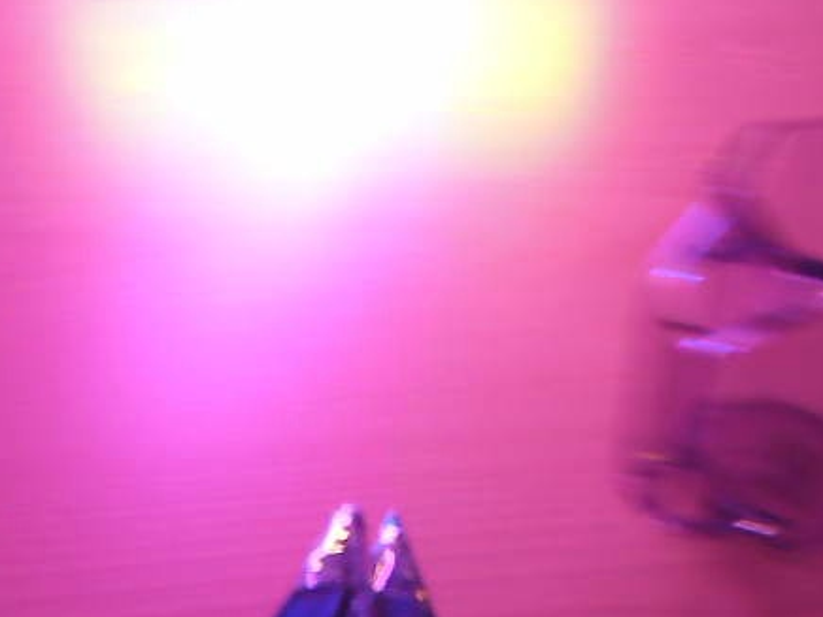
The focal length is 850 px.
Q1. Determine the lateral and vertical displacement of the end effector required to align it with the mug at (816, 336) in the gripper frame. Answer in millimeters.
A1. right by 87, down by 37

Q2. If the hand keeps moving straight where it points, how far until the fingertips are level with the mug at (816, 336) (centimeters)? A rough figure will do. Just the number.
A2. 9

